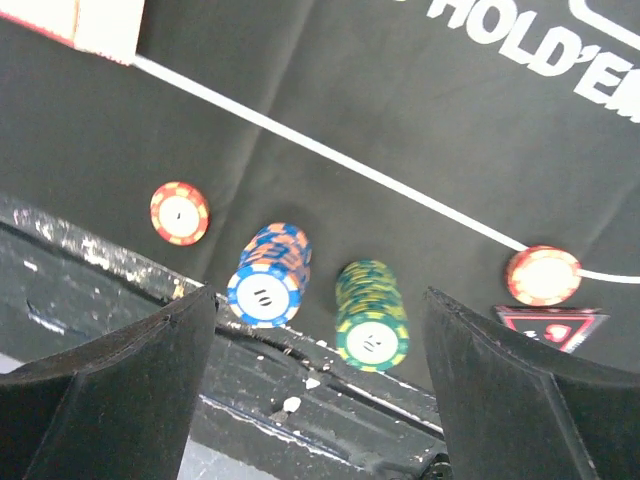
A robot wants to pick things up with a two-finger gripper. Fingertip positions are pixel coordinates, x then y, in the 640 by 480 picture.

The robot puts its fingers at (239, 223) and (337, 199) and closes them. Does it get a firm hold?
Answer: No

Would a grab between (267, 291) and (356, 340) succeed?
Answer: No

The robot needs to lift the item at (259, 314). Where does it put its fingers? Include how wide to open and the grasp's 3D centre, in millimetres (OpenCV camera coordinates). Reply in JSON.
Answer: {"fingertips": [[225, 246], [320, 294]], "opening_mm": 65, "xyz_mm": [-29, 17, 243]}

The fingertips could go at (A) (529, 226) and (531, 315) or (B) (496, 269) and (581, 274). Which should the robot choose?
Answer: B

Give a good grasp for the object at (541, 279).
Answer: [[497, 301], [582, 240]]

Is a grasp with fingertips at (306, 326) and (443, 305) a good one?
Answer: Yes

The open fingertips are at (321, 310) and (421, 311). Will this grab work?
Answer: Yes

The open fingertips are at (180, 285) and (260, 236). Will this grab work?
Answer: No

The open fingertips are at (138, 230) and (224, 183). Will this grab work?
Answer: Yes

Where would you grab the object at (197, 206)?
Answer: [[150, 237], [217, 184]]

